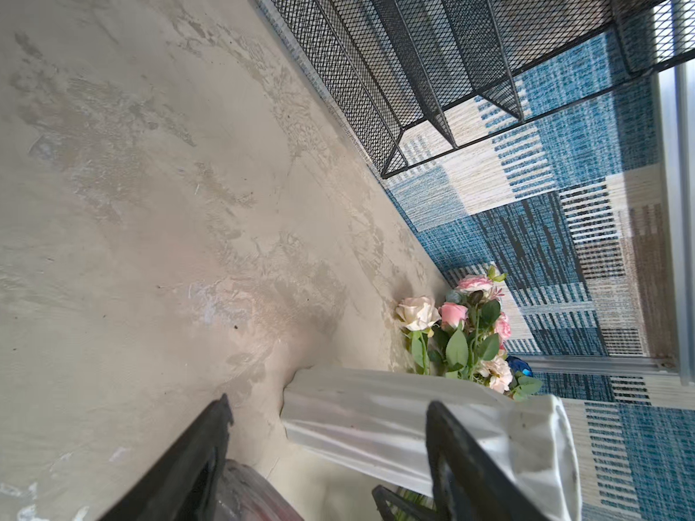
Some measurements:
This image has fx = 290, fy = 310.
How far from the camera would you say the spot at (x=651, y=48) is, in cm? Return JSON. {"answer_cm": 33}
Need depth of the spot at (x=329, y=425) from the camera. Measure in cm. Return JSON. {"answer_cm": 28}
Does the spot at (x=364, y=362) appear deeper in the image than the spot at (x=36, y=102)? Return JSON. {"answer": true}
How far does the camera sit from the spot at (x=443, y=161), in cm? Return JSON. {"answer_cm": 54}
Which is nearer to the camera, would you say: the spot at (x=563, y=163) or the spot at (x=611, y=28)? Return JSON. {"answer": "spot at (x=611, y=28)"}
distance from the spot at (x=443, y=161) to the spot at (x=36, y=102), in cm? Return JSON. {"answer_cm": 53}
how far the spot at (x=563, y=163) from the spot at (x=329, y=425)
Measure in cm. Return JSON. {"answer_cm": 51}
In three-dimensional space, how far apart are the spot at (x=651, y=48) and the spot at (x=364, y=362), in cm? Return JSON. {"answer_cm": 48}
